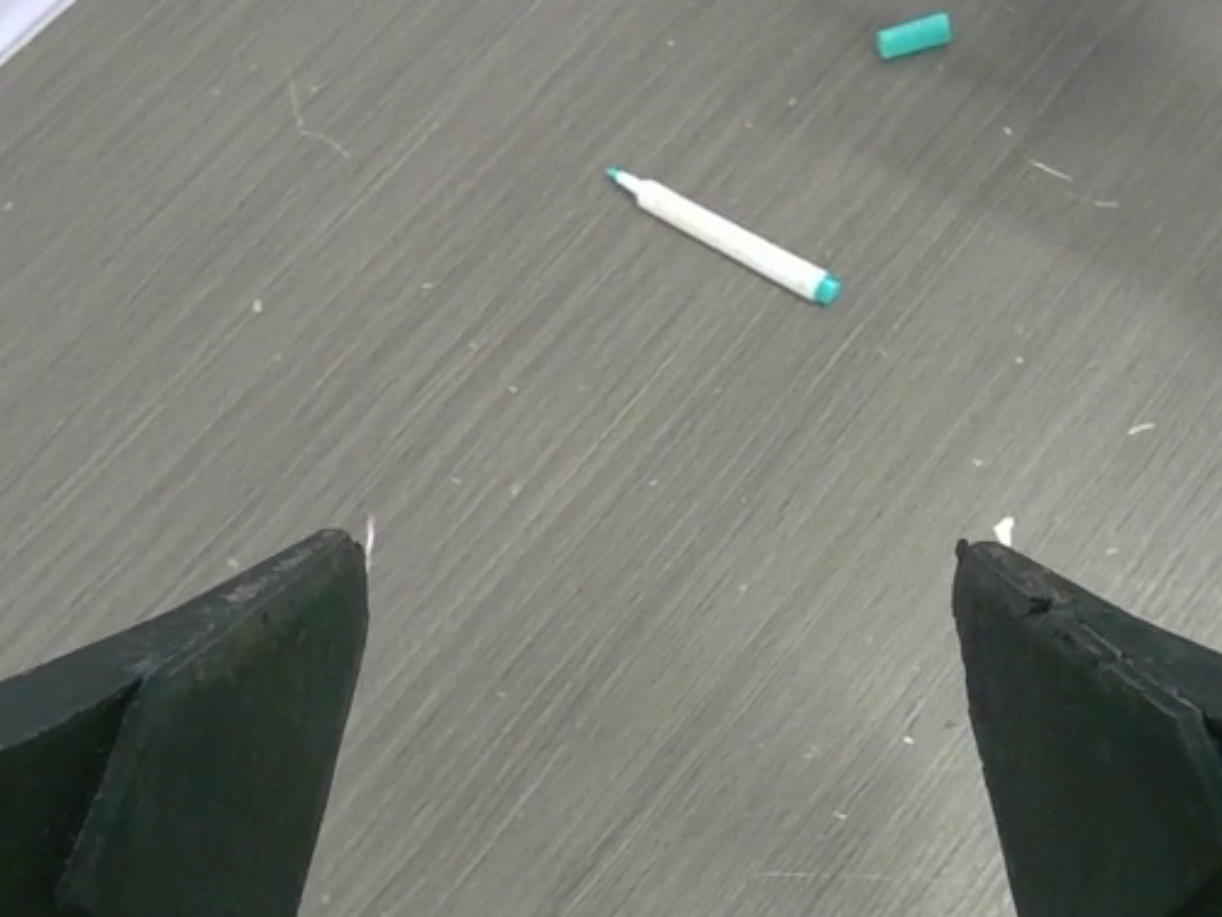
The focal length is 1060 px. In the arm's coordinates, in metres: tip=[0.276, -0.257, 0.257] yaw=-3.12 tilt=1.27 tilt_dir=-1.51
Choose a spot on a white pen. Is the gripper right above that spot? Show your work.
White pen: at (671, 208)
Going straight down, the gripper lands at: (759, 742)
Gap right in the picture: about -0.028 m
Gap up in the picture: about 0.212 m
Picture right, in the arm's axes = (cos(yaw), sin(yaw)) = (cos(-3.12), sin(-3.12)) = (-1.000, -0.022)
Picture up, in the arm's axes = (-sin(yaw), cos(yaw)) = (0.022, -1.000)
Move = gap right * picture right + gap up * picture up = -0.028 * (-1.000, -0.022) + 0.212 * (0.022, -1.000) = (0.033, -0.211) m
Target = tip + move = (0.276, -0.257) + (0.033, -0.211) = (0.309, -0.468) m
Distance to move = sqrt(0.033^2 + (-0.211)^2) = 0.214 m
Lined up (within 0.02 m)? 0.214 >= 0.02, so no
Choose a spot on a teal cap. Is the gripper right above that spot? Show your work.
Teal cap: at (908, 37)
Going straight down, the gripper lands at: (759, 742)
Gap right in the picture: about 0.074 m
Gap up in the picture: about 0.285 m
Picture right, in the arm's axes = (cos(yaw), sin(yaw)) = (cos(-3.12), sin(-3.12)) = (-1.000, -0.022)
Picture up, in the arm's axes = (-sin(yaw), cos(yaw)) = (0.022, -1.000)
Move = gap right * picture right + gap up * picture up = 0.074 * (-1.000, -0.022) + 0.285 * (0.022, -1.000) = (-0.068, -0.287) m
Target = tip + move = (0.276, -0.257) + (-0.068, -0.287) = (0.208, -0.544) m
Distance to move = sqrt((-0.068)^2 + (-0.287)^2) = 0.295 m
Lined up (within 0.02 m)? 0.295 >= 0.02, so no
